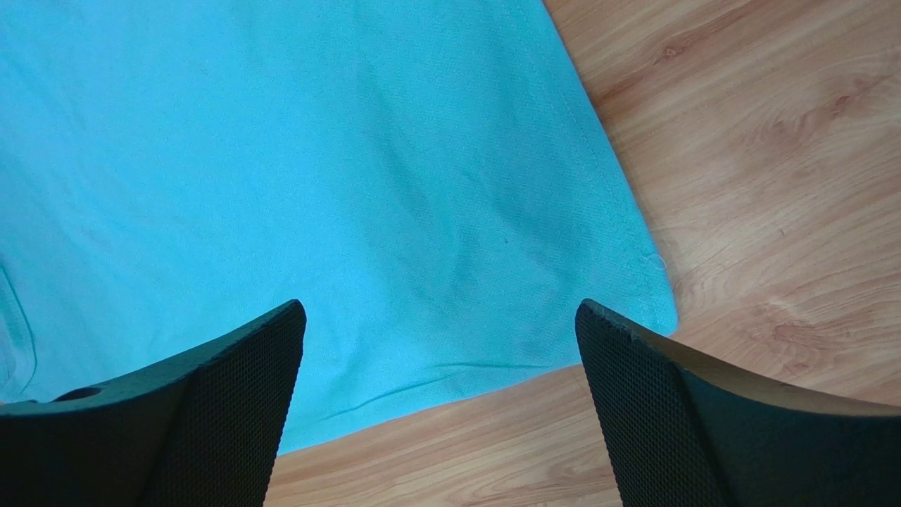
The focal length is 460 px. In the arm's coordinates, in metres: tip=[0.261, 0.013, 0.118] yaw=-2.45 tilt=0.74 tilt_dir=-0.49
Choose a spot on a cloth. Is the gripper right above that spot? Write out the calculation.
Cloth: pixel (339, 155)
Spot straight below the gripper: (509, 244)
Gap right in the picture: about -0.103 m
Gap up in the picture: about 0.049 m
Picture right, in the arm's axes = (cos(yaw), sin(yaw)) = (cos(-2.45), sin(-2.45)) = (-0.770, -0.638)
Picture up, in the arm's axes = (-sin(yaw), cos(yaw)) = (0.638, -0.770)
Move = gap right * picture right + gap up * picture up = -0.103 * (-0.770, -0.638) + 0.049 * (0.638, -0.770) = (0.111, 0.028) m
New position = tip + move = (0.261, 0.013) + (0.111, 0.028) = (0.372, 0.041) m
Length of the move = sqrt(0.111^2 + 0.028^2) = 0.114 m
Lined up (within 0.02 m)? 0.114 >= 0.02, so no
